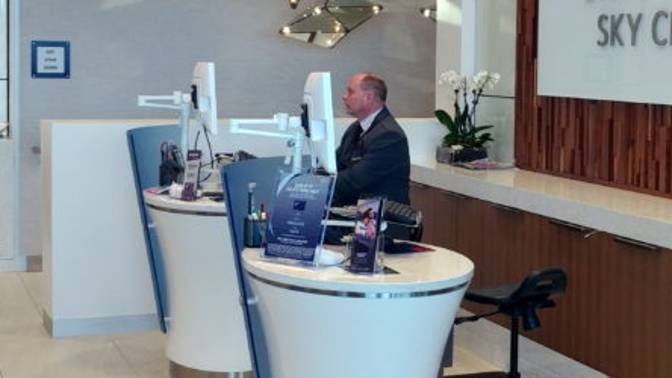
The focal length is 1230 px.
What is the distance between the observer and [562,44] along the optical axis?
6.39m

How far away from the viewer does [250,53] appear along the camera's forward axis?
9.50 meters

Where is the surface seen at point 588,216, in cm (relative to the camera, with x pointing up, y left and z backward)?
(-13, -113, -542)

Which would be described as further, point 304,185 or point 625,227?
point 625,227

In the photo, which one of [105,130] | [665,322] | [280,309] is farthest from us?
[105,130]

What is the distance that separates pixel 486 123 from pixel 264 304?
3557 mm

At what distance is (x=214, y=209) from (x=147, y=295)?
5.67 feet

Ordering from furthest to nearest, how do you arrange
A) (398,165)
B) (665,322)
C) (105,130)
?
1. (105,130)
2. (398,165)
3. (665,322)

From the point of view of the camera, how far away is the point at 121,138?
7147 mm

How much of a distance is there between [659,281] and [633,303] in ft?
0.74

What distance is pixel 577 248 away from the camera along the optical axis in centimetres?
554

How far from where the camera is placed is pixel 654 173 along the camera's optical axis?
18.8 feet

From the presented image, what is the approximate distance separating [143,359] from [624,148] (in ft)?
8.92

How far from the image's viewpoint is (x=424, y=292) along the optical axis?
12.5 feet

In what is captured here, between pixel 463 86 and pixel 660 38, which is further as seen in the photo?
pixel 463 86

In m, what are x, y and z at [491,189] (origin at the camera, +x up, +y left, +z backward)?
(-0.01, -0.81, -6.34)

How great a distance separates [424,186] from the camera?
7217 millimetres

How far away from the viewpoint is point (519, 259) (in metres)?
6.08

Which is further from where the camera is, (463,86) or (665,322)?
(463,86)

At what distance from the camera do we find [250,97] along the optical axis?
9551 mm

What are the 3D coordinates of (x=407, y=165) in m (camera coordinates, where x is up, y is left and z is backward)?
(0.11, -0.34, -5.73)

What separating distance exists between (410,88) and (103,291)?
361 centimetres

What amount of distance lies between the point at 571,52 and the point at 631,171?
30.4 inches
